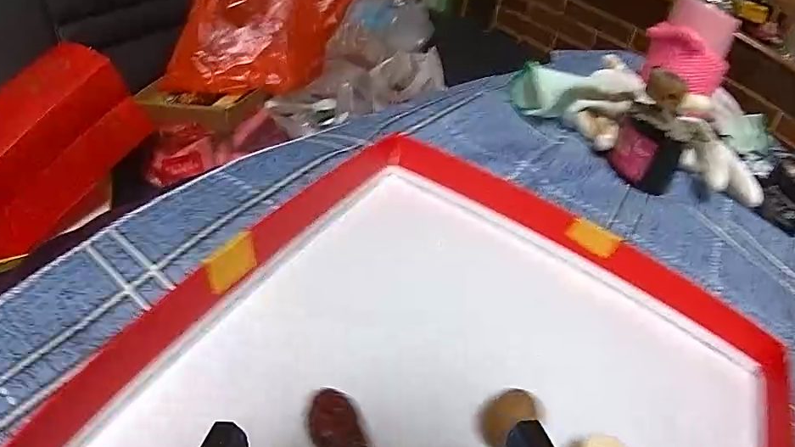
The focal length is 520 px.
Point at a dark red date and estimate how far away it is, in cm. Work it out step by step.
Pixel: (337, 427)
Edge pixels: (310, 440), (363, 420)
Size in the image = sqrt((363 - 310)**2 + (440 - 420)**2) = 57 px
Physical size ~ 1.9 cm
Distance = focal length * physical size / size in the image = 520 * 1.9 / 57 = 17.3 cm
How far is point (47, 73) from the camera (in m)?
0.61
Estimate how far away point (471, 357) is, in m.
0.22
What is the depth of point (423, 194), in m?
0.29
